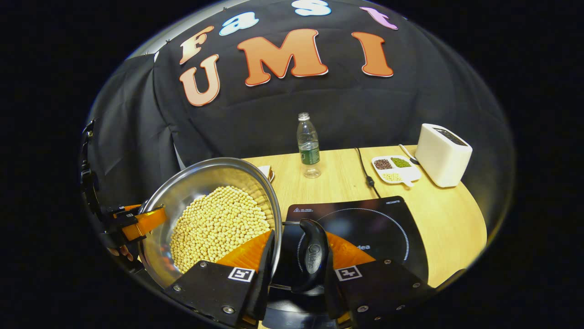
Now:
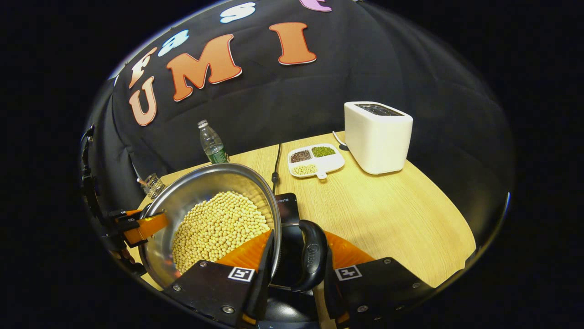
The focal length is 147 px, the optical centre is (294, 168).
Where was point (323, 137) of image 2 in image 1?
[393, 149]
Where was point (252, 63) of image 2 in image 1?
[337, 65]
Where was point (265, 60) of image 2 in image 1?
[349, 65]
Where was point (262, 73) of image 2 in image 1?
[346, 77]
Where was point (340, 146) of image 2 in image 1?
[411, 160]
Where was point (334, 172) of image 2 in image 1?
[414, 181]
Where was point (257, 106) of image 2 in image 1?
[338, 108]
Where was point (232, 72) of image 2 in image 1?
[317, 69]
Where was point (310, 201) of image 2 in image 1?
hidden
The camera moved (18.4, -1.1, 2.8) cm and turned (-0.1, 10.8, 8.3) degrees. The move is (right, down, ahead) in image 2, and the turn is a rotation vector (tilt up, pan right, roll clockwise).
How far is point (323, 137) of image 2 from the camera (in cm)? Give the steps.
In image 1: (393, 149)
Lens distortion: too large to triangulate
Depth ≈ 53.7 cm
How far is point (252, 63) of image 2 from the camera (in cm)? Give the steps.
In image 1: (337, 65)
Lens distortion: too large to triangulate
Depth ≈ 40.2 cm
